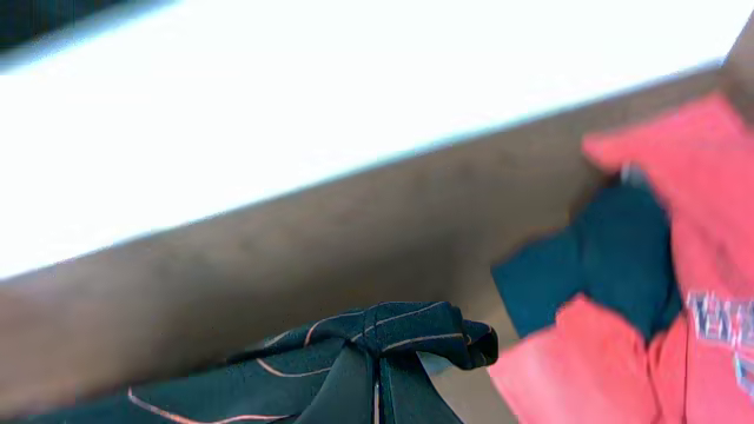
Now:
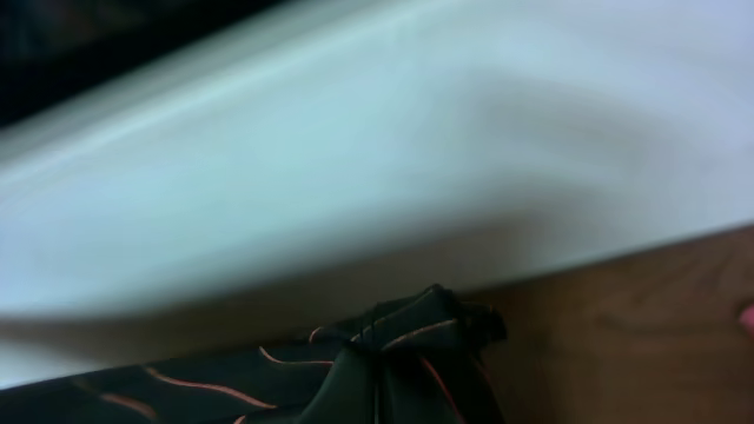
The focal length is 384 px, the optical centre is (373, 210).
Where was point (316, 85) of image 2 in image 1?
out of view
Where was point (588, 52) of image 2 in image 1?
out of view
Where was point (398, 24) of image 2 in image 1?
out of view
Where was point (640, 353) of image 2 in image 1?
[525, 174]
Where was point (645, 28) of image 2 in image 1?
out of view
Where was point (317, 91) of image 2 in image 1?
out of view
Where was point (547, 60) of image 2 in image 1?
out of view
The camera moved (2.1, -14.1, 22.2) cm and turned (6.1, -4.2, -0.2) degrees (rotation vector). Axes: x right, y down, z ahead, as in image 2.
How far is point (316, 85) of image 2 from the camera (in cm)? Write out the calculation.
Match in image 1: out of view, so can't triangulate
Depth ≈ 25.4 cm
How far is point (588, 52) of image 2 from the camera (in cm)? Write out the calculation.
Match in image 1: out of view, so can't triangulate
Depth ≈ 25.0 cm
